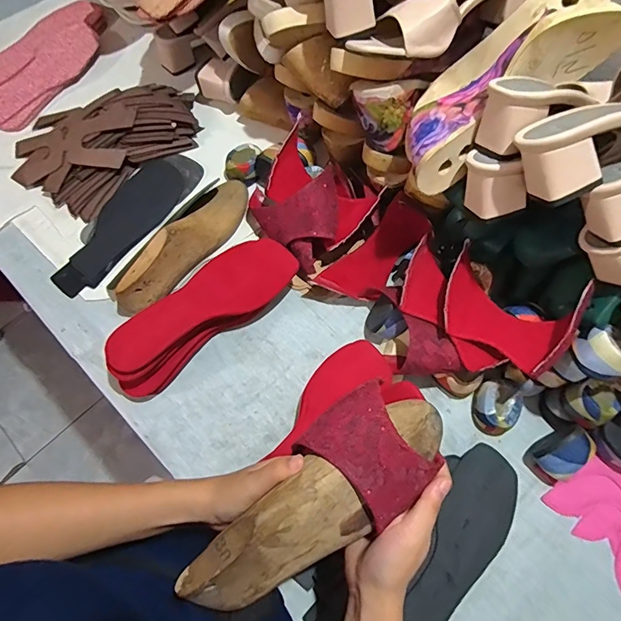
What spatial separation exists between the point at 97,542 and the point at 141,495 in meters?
0.047

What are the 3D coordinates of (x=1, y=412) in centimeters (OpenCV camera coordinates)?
(-94.2, 30.9, 134.5)

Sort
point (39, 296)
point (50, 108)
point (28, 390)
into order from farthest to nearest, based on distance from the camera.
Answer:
1. point (28, 390)
2. point (50, 108)
3. point (39, 296)

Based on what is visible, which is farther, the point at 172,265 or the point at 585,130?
the point at 172,265

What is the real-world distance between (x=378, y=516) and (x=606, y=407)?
311 millimetres

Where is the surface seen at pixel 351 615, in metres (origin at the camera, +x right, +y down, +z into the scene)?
(0.032, 0.239, 0.359)

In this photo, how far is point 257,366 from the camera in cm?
58.0

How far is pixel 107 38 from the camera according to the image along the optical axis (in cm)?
78.7

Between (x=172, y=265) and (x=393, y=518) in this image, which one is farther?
(x=172, y=265)

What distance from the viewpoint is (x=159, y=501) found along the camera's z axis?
38.0cm

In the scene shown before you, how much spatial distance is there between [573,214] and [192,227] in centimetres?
44.5

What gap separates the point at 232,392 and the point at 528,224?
0.408m

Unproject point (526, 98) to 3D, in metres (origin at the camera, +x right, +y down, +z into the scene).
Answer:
(0.195, -0.192, 0.393)

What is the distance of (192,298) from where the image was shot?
0.531 metres

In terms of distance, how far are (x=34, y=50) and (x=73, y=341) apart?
0.548 metres

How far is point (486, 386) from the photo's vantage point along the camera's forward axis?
1.789 feet

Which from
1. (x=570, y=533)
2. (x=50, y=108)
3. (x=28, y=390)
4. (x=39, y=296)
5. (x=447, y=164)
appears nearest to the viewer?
(x=447, y=164)

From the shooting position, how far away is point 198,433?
0.549 metres

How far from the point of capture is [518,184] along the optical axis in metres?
0.429

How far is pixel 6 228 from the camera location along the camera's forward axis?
0.643m

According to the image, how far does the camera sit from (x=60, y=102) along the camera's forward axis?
74.0 centimetres

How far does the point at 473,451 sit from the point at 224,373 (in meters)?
0.318
